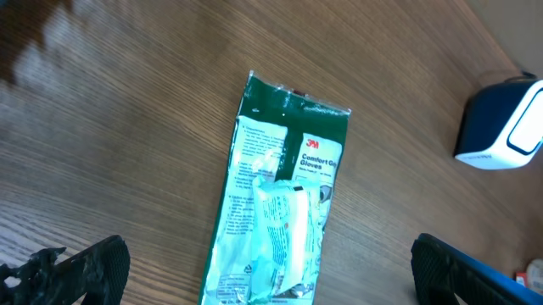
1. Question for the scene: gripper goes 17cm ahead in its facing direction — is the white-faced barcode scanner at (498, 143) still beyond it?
yes
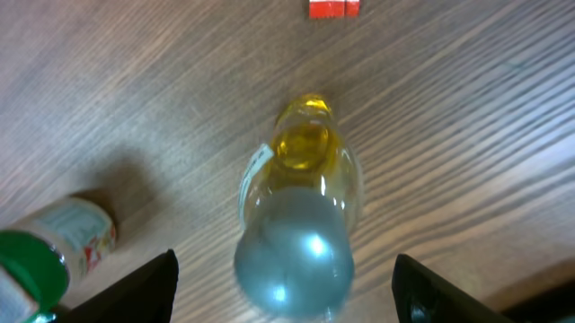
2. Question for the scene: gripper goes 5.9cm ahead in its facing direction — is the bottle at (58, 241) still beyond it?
yes
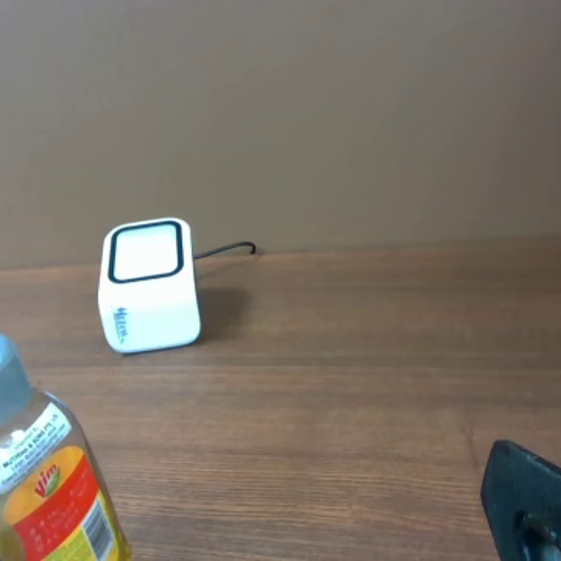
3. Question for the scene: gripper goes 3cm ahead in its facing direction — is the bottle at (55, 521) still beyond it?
yes
